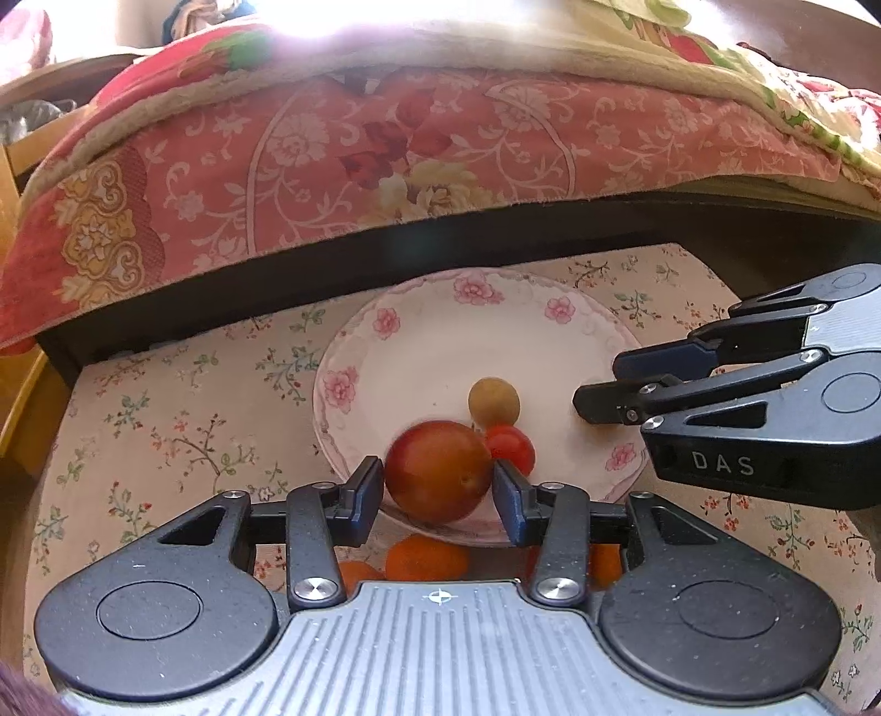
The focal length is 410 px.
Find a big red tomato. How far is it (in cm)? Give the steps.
Position in the image: (439, 466)
Edge pixels: (398, 505), (479, 437)
Size in pixels = sqrt((479 - 398)^2 + (505 - 437)^2) = 106 px
Real size: about 3.8 cm
Distance from the camera = focal length * real size / size in pixels = 410 * 3.8 / 106 = 14.7 cm
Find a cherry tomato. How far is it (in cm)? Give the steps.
Position in the image: (506, 443)
Edge pixels: (486, 432), (535, 460)
Size in pixels = sqrt((535 - 486)^2 + (460 - 432)^2) = 56 px
Real size: about 2.7 cm
Distance from the camera = focal length * real size / size in pixels = 410 * 2.7 / 56 = 19.8 cm
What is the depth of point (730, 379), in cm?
10.3
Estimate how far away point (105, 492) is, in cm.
19.0
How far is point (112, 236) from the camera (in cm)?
22.5
